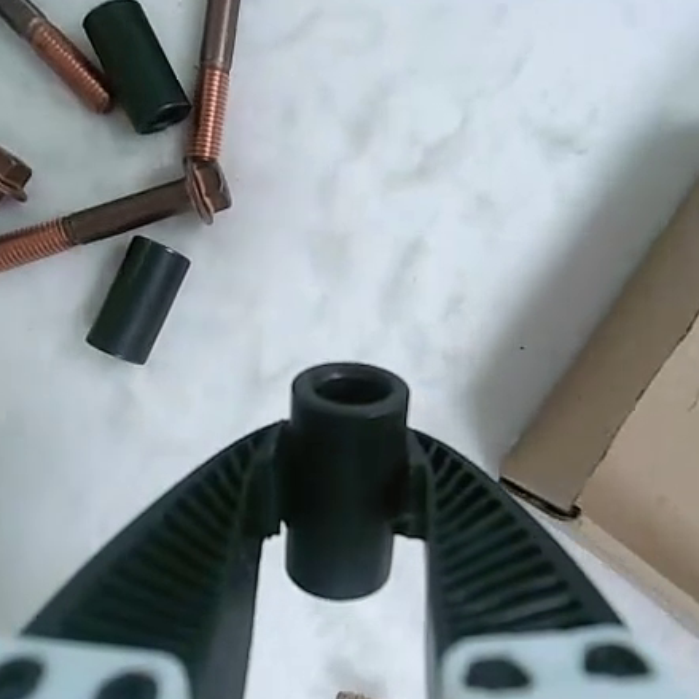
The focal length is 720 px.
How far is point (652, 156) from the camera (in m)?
0.23
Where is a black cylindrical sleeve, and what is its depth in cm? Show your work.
Pixel: (347, 502)
Endpoints: (346, 363), (346, 599)
Span in pixels = 599 - 363 = 236 px
True span ≈ 4.1 cm
Distance from the camera = focal length · true span / span in pixels = 720 · 4.1 / 236 = 12.5 cm
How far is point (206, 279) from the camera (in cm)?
21.7
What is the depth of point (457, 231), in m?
0.23
